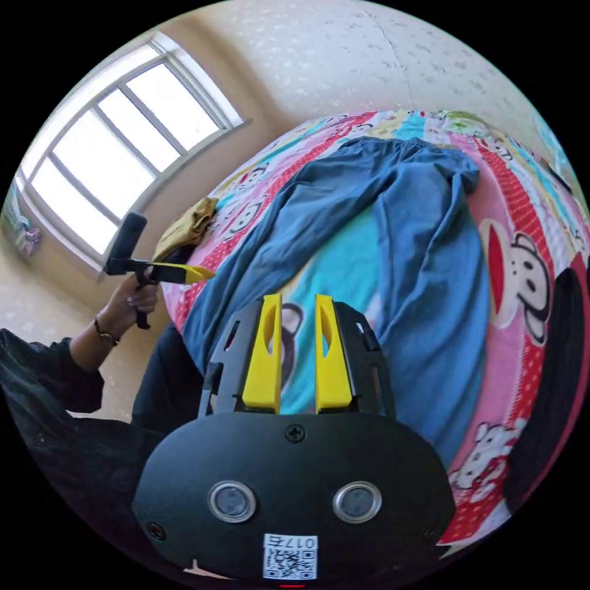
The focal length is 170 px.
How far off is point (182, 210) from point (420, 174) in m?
1.67

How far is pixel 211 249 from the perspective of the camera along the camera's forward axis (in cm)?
51.4

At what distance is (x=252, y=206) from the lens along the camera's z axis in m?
0.54

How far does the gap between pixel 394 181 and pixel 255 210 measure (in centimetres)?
41.7

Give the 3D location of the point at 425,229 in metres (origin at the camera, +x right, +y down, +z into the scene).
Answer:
(0.214, -0.119, 0.220)

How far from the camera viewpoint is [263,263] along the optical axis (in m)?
0.34

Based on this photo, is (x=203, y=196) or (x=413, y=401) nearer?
(x=413, y=401)

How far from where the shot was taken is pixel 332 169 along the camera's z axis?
0.40 meters

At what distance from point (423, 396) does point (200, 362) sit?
14.73 inches

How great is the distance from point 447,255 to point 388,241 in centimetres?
9.8

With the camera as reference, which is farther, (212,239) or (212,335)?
(212,239)

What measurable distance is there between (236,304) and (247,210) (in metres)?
0.40

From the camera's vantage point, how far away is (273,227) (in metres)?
0.39

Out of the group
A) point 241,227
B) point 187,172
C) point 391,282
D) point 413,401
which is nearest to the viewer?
point 413,401

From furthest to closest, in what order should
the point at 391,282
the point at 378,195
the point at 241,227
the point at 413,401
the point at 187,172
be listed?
the point at 187,172 > the point at 241,227 > the point at 378,195 > the point at 391,282 > the point at 413,401

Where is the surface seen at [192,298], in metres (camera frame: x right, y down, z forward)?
(-0.273, -0.008, 0.408)

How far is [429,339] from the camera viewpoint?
164 millimetres

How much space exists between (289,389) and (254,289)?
0.19 metres

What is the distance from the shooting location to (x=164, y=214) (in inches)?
44.11

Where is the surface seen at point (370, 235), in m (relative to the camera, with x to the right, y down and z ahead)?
(0.132, -0.116, 0.272)

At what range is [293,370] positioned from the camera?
221mm

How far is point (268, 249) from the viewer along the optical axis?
34.8cm

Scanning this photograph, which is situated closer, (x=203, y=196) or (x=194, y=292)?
(x=194, y=292)
